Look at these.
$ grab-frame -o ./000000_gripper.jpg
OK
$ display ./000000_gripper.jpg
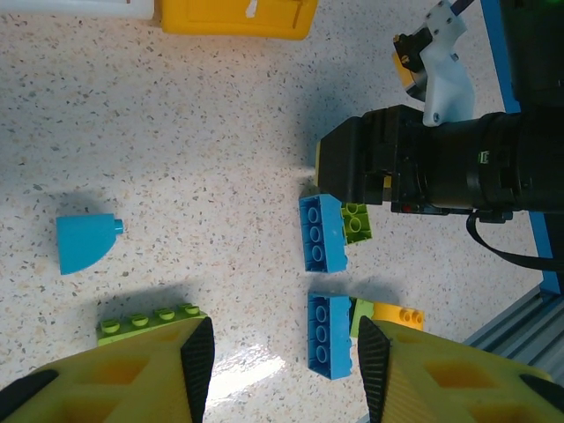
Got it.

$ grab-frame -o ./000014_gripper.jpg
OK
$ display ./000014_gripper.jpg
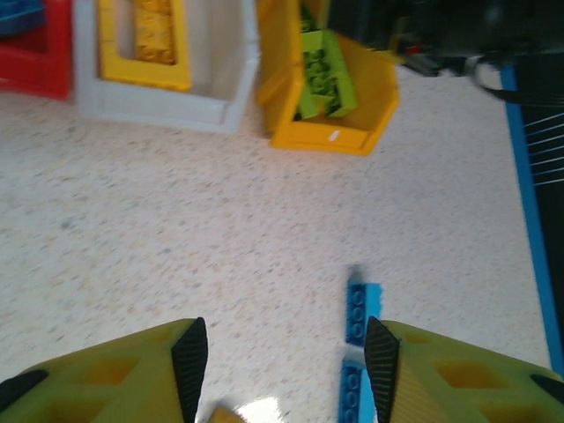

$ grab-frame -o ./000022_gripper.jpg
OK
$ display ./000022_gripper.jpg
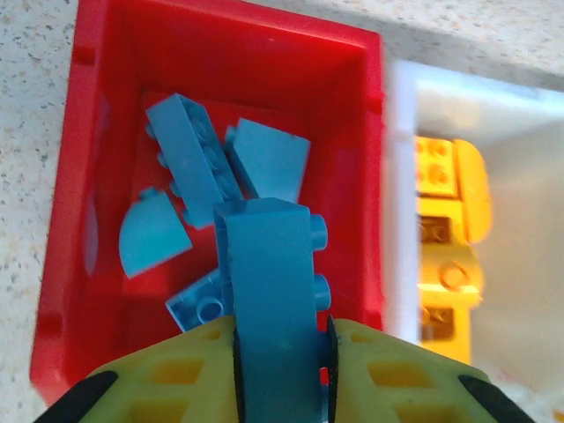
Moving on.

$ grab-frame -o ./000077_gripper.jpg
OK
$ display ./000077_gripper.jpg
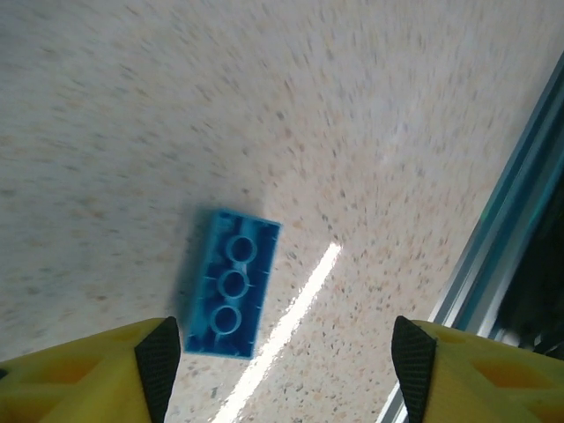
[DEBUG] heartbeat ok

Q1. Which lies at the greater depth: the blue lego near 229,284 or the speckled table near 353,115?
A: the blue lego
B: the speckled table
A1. B

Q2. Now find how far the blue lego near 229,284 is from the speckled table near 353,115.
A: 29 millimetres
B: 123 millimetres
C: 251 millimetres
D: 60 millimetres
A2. B

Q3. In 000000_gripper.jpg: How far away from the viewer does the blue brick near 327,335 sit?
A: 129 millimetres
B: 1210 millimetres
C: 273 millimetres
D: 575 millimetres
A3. C

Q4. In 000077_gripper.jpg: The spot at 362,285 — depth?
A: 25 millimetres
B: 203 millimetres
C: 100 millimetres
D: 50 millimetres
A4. B

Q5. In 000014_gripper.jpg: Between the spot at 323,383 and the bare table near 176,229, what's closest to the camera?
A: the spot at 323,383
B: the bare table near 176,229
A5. B

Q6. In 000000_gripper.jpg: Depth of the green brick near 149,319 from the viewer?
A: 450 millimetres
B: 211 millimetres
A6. B

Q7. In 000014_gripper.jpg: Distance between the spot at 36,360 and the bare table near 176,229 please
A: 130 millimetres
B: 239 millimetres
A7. A

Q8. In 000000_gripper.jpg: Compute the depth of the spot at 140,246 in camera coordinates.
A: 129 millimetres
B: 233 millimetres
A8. B

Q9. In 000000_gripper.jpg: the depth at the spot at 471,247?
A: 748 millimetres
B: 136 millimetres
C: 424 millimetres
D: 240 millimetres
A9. C

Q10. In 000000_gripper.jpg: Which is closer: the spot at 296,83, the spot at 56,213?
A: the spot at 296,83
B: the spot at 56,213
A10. B

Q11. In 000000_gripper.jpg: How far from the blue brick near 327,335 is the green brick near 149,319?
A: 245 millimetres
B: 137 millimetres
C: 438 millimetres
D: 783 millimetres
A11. B

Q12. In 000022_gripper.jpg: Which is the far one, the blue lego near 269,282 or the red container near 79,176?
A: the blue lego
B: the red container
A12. B

